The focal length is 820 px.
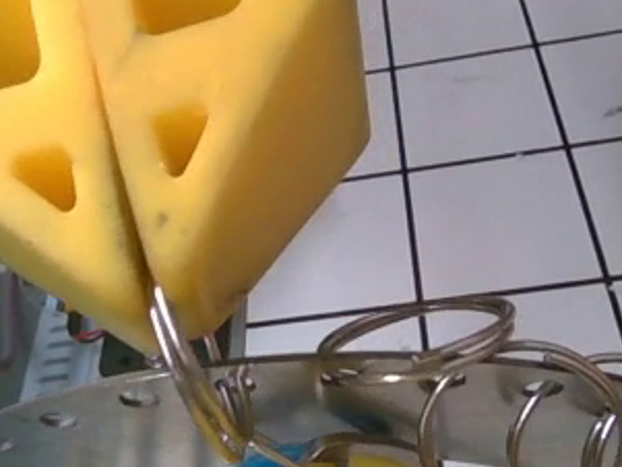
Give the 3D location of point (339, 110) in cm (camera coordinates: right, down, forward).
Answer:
(0.3, -1.3, 8.4)

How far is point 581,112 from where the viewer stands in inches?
20.09

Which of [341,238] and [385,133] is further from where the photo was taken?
[385,133]

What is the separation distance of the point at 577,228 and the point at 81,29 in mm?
421

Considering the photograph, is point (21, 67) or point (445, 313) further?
point (445, 313)

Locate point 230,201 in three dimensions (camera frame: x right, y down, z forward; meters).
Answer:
(-0.007, -0.003, 0.071)

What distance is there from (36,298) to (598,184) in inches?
13.56

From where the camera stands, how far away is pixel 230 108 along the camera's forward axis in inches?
2.76

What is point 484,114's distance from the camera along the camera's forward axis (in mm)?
527

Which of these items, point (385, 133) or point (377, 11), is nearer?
point (385, 133)

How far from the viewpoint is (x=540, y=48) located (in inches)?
21.88

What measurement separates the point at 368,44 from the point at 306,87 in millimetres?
538

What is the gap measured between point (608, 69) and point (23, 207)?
1.706ft

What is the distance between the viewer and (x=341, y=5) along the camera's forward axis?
0.248 feet

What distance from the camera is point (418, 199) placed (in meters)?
0.494

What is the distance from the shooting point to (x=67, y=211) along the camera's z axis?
70 millimetres

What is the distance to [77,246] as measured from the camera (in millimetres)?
70
